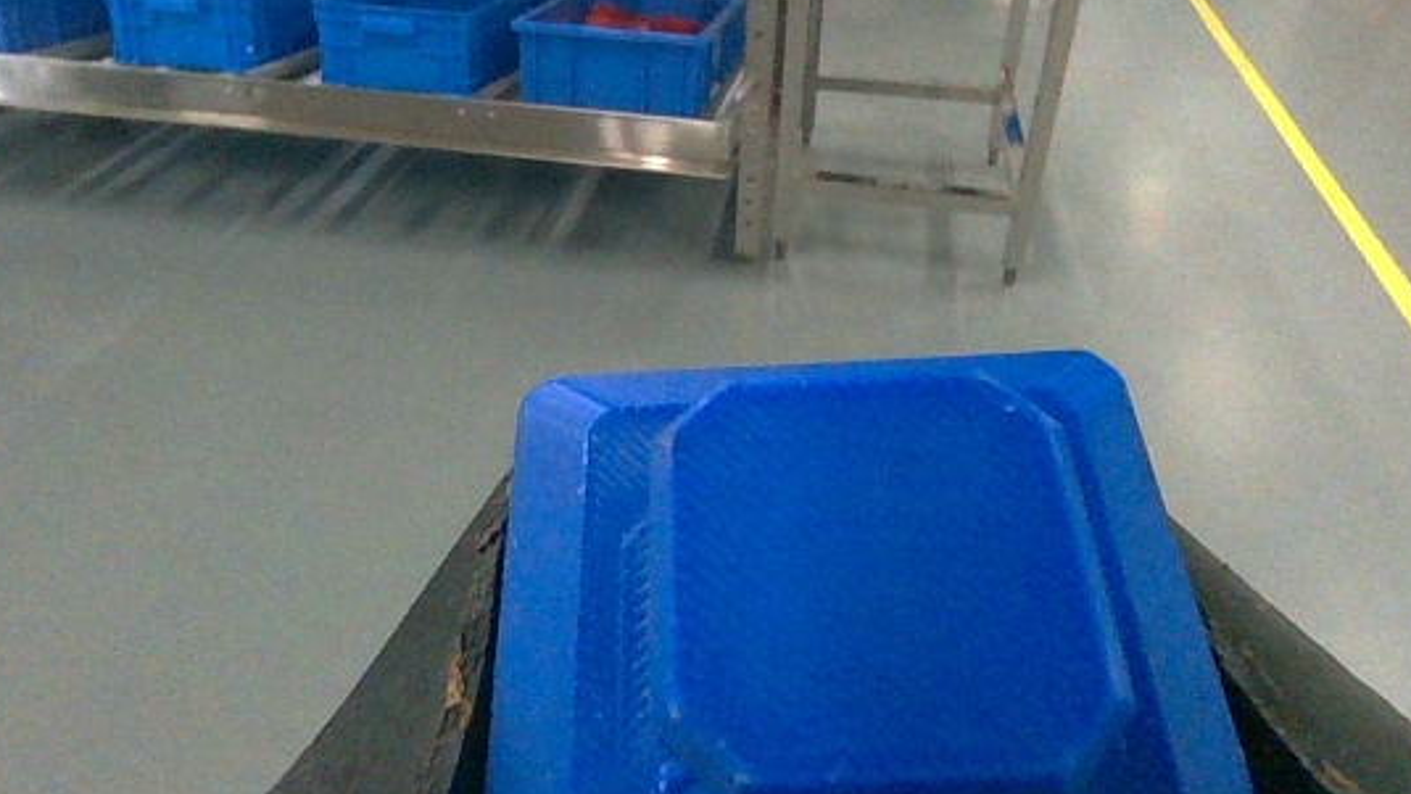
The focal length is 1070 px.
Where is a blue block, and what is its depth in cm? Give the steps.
Position in the image: (850, 613)
Opposite edges: (502, 609), (1196, 609)
Span in the image = 1196 - 502 = 694 px
Actual span ~ 4.6 cm
Depth = focal length * actual span / span in the image = 1070 * 4.6 / 694 = 7.1 cm
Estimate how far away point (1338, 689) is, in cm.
7.1
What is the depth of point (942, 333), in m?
1.994
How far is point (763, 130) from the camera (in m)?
2.034
